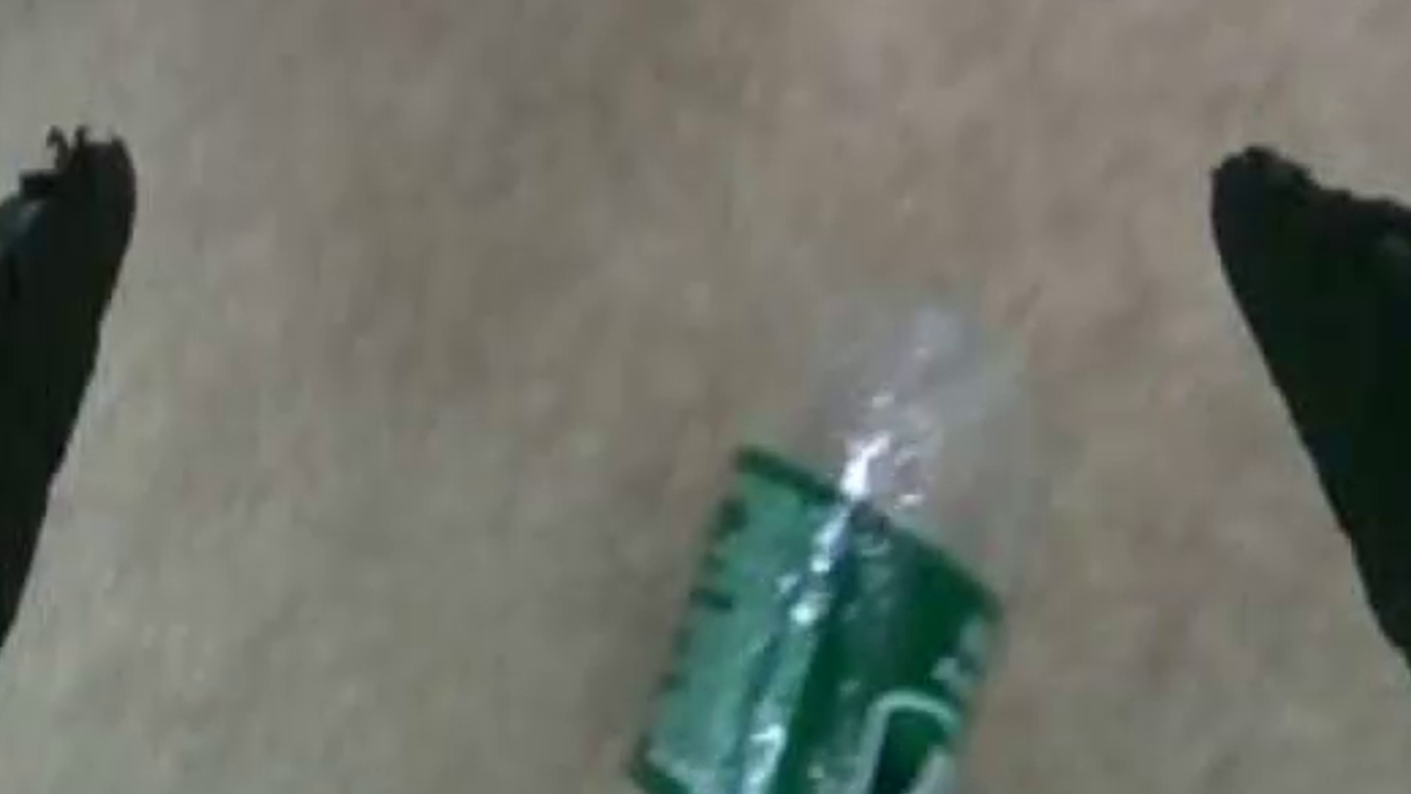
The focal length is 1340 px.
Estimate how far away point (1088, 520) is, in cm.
30.0
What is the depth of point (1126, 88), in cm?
32.7
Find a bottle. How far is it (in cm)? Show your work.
Position in the image: (806, 694)
Edges: (676, 649), (962, 725)
Apparent size = sqrt((962 - 676)^2 + (725 - 649)^2) = 296 px
Actual size ≈ 5.4 cm
Distance from the camera = focal length * actual size / apparent size = 1340 * 5.4 / 296 = 24.4 cm
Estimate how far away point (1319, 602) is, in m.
0.287
